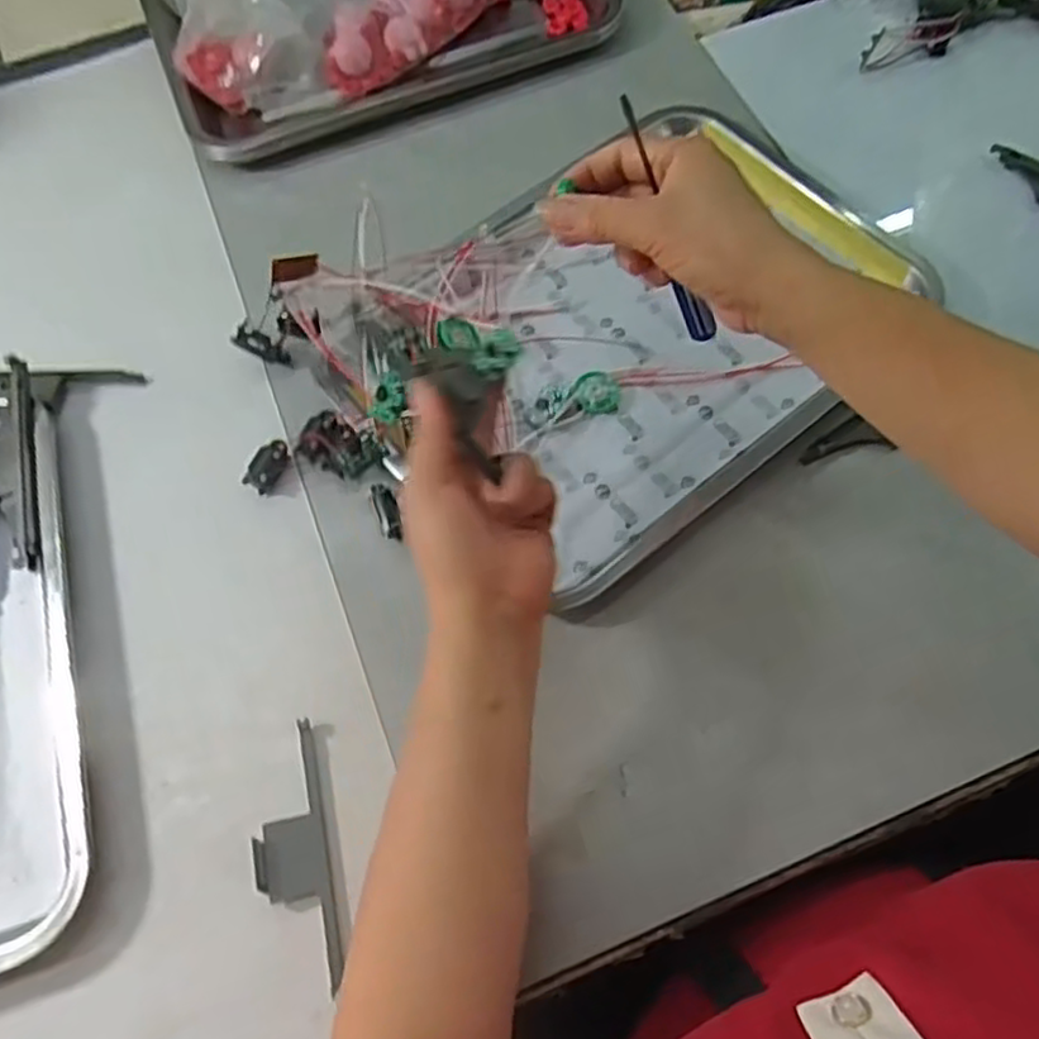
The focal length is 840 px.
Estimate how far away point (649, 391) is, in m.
0.506
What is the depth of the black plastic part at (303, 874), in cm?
42.6
